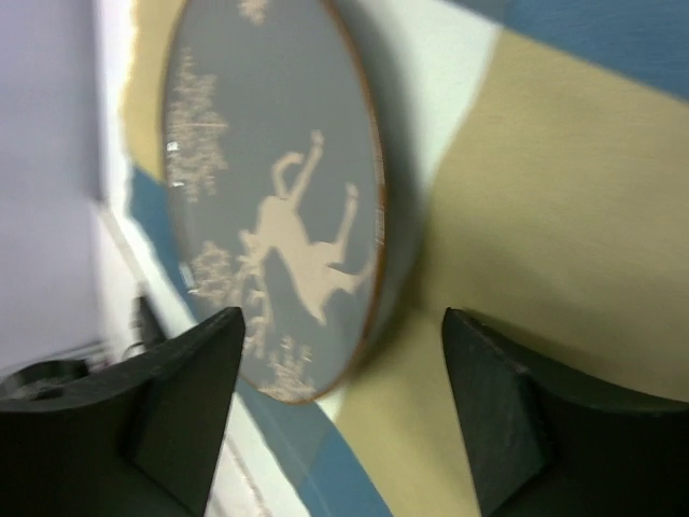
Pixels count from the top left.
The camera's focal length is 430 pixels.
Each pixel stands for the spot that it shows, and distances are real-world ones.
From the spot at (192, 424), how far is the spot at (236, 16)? 18.2 cm
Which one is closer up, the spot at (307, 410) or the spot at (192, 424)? the spot at (192, 424)
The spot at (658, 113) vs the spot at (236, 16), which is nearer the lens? the spot at (658, 113)
